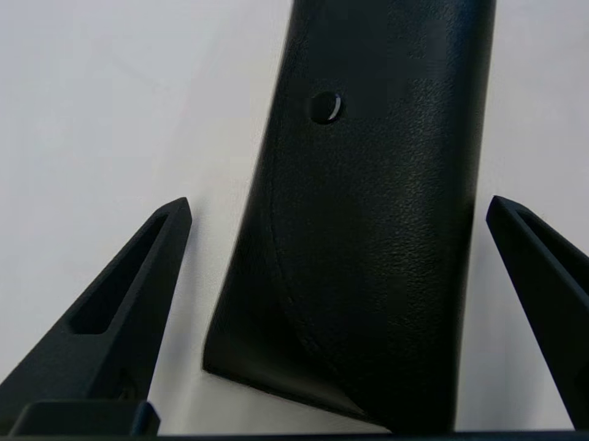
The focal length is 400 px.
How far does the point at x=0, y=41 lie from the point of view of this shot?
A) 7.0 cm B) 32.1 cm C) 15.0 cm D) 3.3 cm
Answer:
C
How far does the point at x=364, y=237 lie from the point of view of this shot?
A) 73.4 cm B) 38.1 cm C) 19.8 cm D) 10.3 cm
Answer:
D
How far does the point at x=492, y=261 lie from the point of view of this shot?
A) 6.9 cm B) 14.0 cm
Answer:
B
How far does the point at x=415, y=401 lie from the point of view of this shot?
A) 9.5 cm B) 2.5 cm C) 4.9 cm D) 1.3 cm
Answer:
A
